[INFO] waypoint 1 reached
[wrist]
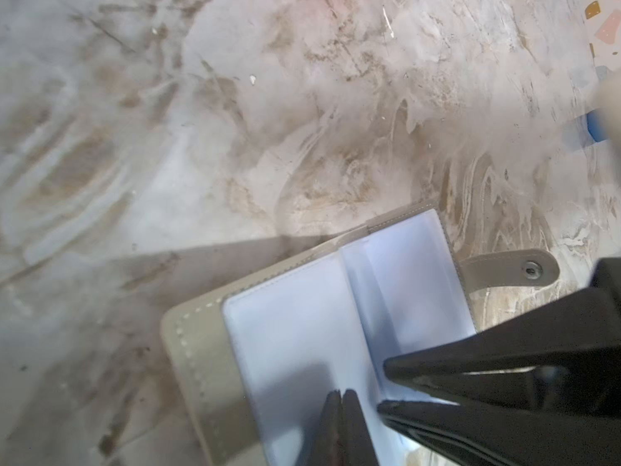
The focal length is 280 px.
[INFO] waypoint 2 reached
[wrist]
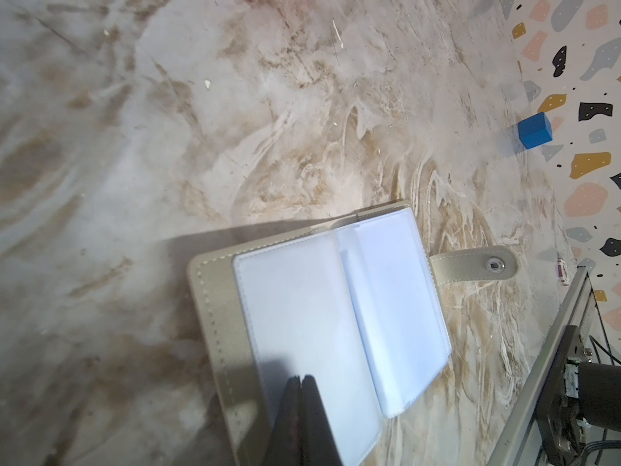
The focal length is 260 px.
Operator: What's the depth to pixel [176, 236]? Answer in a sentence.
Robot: The depth of pixel [176, 236] is 3.8 inches.
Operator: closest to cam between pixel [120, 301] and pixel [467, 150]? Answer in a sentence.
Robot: Checking pixel [120, 301] against pixel [467, 150], the one with less depth is pixel [120, 301].
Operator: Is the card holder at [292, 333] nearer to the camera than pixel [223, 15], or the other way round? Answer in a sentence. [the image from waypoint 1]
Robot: Between pixel [223, 15] and the card holder at [292, 333], the lens is nearest to the card holder at [292, 333].
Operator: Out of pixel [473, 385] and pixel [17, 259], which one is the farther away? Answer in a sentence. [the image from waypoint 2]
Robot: Between pixel [473, 385] and pixel [17, 259], the greater distance from the camera belongs to pixel [473, 385].
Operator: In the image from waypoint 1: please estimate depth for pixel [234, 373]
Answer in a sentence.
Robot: The estimated depth of pixel [234, 373] from the camera is 3.6 inches.
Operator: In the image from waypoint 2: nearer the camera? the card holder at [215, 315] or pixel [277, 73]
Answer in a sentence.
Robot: Weighing the card holder at [215, 315] against pixel [277, 73] for camera distance, the nearer is the card holder at [215, 315].
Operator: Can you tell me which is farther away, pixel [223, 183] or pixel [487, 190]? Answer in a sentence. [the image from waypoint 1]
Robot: Of pixel [223, 183] and pixel [487, 190], the camera is farther from pixel [487, 190].
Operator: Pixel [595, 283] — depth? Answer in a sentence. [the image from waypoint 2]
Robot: The camera is separated from pixel [595, 283] by 20.7 inches.
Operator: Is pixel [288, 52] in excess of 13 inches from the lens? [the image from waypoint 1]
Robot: no
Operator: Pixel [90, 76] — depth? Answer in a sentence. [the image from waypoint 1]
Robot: The camera's distance to pixel [90, 76] comes out to 4.1 inches.
